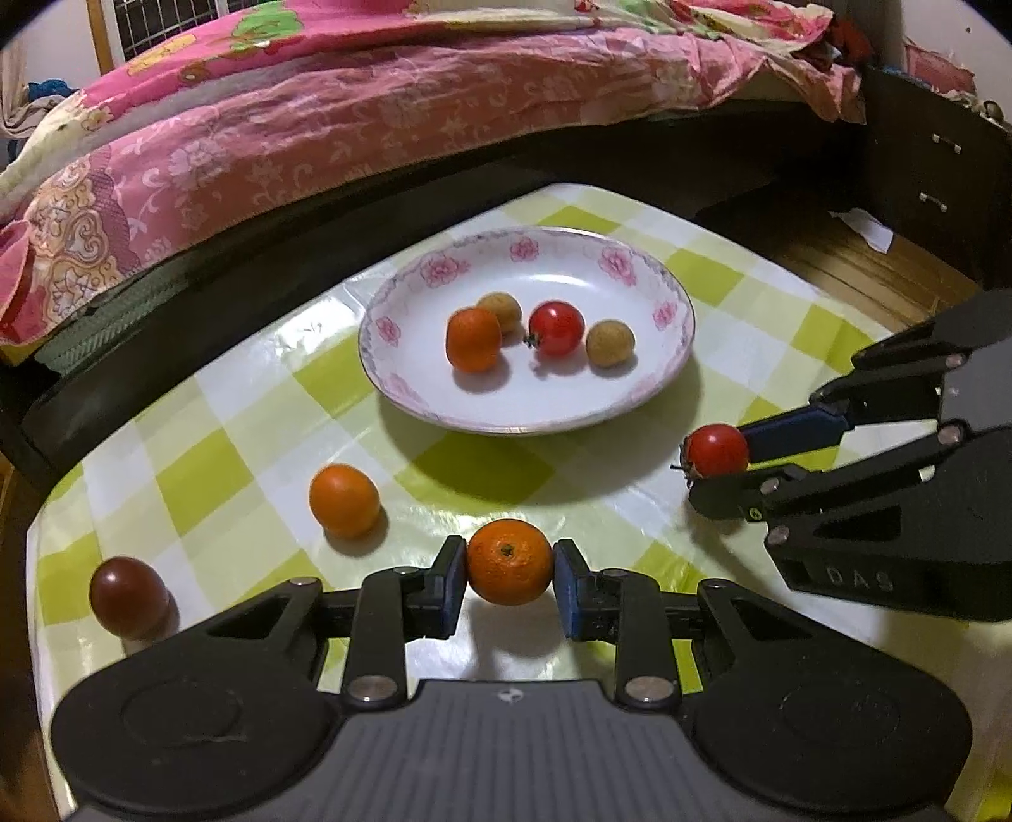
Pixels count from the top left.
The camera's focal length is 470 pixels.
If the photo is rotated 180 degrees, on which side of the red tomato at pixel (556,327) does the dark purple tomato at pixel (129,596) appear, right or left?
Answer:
right
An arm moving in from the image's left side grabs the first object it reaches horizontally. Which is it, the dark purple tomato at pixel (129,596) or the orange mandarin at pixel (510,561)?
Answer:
the dark purple tomato
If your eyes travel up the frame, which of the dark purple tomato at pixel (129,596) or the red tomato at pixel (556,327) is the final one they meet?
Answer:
the red tomato
